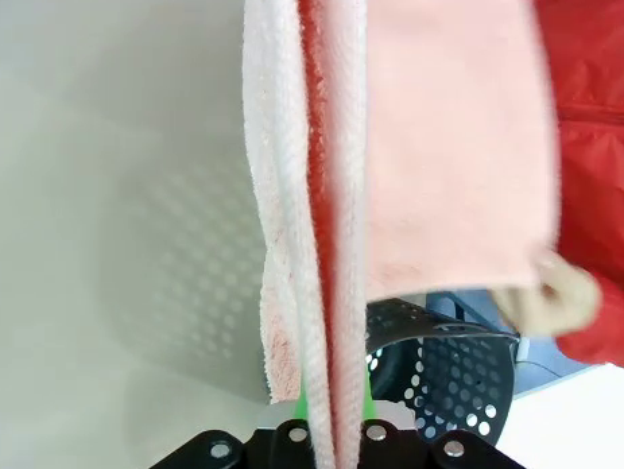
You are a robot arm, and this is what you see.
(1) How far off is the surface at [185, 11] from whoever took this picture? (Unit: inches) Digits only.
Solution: 18.1
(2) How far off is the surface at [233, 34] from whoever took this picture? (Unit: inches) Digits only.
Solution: 18.9
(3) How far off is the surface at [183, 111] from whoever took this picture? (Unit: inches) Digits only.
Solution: 18.9
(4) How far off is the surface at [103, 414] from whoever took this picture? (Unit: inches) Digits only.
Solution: 20.0
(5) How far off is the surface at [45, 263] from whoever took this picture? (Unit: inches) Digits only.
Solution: 18.0
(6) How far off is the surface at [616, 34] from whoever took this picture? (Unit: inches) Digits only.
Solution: 14.4
